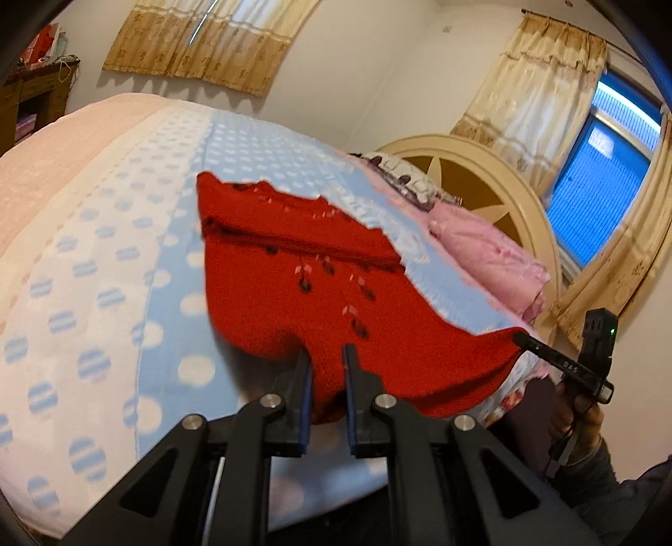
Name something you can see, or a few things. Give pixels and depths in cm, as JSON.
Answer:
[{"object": "cream headboard", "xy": [495, 184], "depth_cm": 110.4}, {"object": "small red knitted garment", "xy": [302, 268], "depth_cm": 34.5}]

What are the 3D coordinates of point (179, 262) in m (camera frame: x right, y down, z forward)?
(-0.169, -0.027, 0.256)

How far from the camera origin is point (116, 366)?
0.451ft

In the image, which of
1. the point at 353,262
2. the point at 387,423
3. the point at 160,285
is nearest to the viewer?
the point at 387,423

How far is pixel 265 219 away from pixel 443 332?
316 millimetres

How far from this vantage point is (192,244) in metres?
0.29

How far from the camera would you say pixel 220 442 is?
2.38 inches

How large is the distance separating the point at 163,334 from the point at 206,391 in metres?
0.06

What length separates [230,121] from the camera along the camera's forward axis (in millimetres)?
850

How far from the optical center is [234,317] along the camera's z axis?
8.87 inches

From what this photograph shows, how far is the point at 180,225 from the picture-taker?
0.30 m

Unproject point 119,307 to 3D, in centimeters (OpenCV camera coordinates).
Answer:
(-18.9, 1.9, 17.4)

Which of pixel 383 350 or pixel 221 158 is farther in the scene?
pixel 221 158

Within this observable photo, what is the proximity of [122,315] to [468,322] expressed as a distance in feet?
1.78

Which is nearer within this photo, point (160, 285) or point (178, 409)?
point (178, 409)

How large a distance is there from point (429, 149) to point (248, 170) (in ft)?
4.73

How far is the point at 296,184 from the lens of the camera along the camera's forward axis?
0.61 m

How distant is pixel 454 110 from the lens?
52.00 inches
